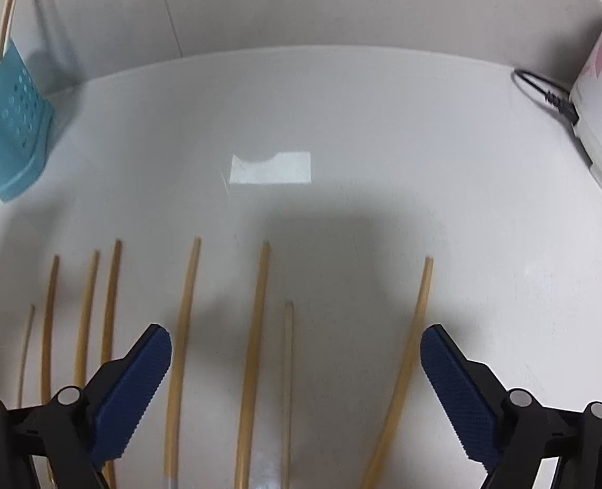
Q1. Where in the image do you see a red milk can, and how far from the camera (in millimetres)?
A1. I don't see a red milk can.

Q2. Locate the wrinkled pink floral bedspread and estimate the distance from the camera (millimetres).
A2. This image doesn't seem to have a wrinkled pink floral bedspread in it.

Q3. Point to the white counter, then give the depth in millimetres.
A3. (396,119), 271 mm

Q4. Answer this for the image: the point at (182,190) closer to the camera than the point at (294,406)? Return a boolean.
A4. False

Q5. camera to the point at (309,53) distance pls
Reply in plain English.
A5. Close to 323 mm.

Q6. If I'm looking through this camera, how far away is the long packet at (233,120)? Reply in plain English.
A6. I don't see a long packet.

